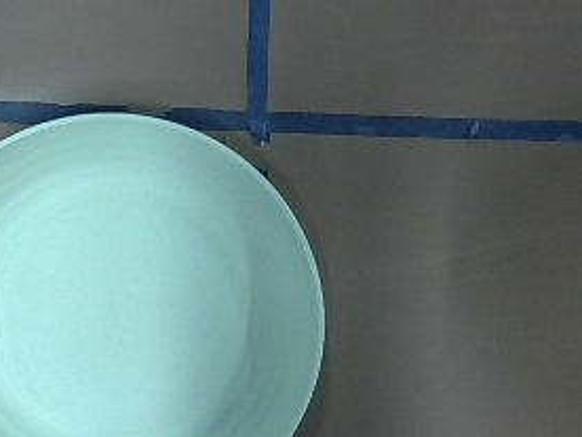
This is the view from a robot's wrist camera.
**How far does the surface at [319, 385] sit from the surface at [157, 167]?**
137 millimeters

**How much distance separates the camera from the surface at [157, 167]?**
467 millimeters

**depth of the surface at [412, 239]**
497 millimeters

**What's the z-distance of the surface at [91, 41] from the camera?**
464 millimeters

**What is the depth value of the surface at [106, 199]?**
468 millimeters

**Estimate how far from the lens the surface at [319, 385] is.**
497 millimeters

